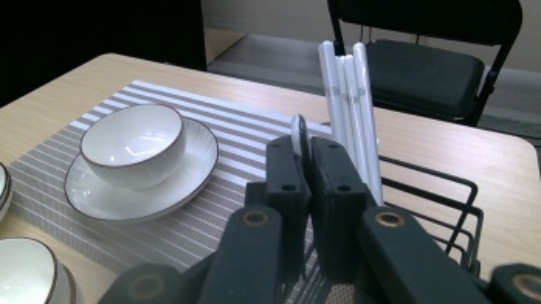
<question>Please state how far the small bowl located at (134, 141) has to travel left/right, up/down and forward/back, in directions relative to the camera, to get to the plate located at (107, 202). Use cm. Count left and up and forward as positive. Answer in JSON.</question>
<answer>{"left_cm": 1.9, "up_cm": -7.0, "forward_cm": -3.0}</answer>
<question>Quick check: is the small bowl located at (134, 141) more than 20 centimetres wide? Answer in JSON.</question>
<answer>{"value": false}</answer>
